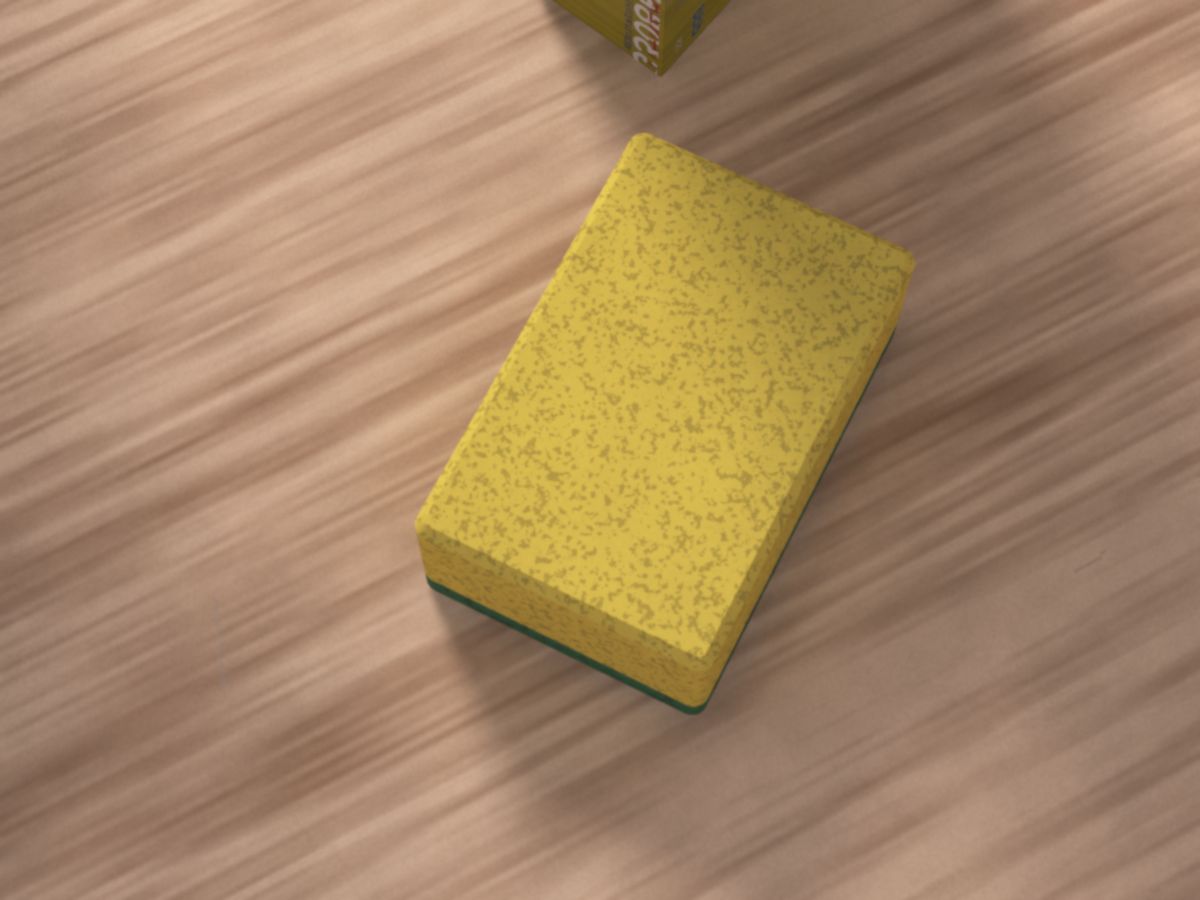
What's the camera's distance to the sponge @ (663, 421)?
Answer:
457 millimeters.
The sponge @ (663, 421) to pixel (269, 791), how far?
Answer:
107 millimeters.
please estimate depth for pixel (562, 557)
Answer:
447 millimeters.
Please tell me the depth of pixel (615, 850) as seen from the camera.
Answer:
464 millimeters.
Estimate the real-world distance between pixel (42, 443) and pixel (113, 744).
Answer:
67 millimeters.
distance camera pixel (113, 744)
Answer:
471 millimeters.
